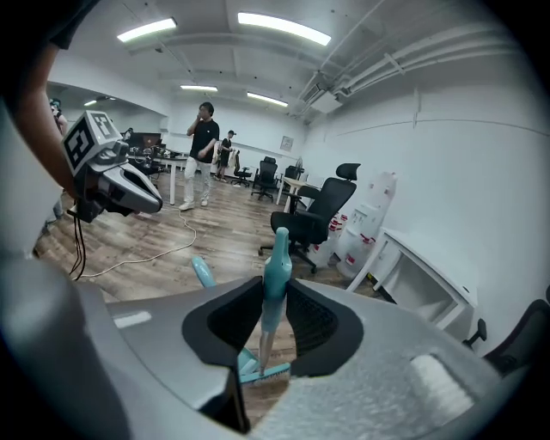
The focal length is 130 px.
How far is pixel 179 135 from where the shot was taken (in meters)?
3.916

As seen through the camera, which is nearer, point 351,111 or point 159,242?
point 159,242

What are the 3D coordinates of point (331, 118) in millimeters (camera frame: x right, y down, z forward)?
(1527, -2704, 2849)

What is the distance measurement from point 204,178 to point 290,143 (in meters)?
3.810

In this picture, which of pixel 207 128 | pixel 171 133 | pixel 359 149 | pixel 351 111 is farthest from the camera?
pixel 171 133

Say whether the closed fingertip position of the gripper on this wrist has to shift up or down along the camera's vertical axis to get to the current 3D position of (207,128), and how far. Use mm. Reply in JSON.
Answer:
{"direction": "up", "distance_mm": 1328}

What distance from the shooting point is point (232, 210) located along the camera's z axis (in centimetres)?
230.2

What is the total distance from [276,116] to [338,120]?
256.1 cm

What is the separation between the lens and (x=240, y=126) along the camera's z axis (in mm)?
4123

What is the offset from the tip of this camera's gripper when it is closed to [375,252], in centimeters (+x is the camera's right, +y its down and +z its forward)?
(86.5, 24.3, 81.3)

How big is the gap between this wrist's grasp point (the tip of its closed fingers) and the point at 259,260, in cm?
129.3

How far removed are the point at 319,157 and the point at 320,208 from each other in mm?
2609

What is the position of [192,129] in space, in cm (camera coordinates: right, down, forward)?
(-122.8, -130.7, 150.3)

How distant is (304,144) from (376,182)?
13.087 ft

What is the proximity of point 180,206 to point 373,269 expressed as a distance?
2.863 m

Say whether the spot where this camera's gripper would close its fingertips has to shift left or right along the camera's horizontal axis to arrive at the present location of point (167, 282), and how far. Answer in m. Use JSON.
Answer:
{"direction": "left", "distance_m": 0.812}

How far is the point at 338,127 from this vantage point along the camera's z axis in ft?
8.359

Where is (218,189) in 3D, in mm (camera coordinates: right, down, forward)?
(-1516, -755, 3280)

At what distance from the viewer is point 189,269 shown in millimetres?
942

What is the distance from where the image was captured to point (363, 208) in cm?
143.5

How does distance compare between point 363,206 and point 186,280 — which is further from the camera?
point 363,206

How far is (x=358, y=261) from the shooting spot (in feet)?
4.336

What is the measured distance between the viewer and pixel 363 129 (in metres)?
1.801

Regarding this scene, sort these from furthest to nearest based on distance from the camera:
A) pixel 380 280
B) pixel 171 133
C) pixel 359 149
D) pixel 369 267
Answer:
pixel 171 133, pixel 359 149, pixel 380 280, pixel 369 267

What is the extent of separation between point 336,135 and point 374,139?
125.7 cm

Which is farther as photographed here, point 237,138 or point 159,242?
point 237,138

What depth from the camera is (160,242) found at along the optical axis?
106.2cm
